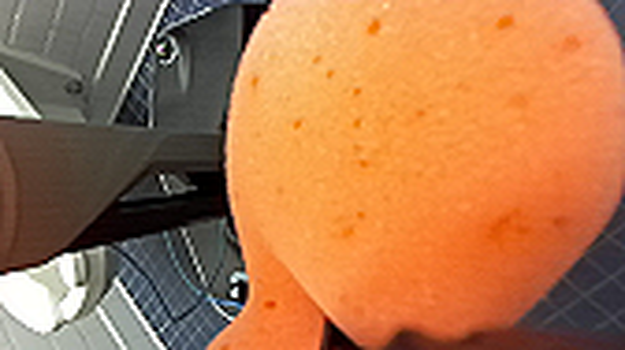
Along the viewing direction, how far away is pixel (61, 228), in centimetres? ~17.0 cm.
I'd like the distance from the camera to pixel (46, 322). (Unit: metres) ~0.620 m.
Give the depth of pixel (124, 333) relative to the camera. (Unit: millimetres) ~973 mm.
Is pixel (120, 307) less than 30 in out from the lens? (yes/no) No.
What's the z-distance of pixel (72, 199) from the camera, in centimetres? ~17.3 cm.
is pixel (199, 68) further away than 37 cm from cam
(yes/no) Yes.
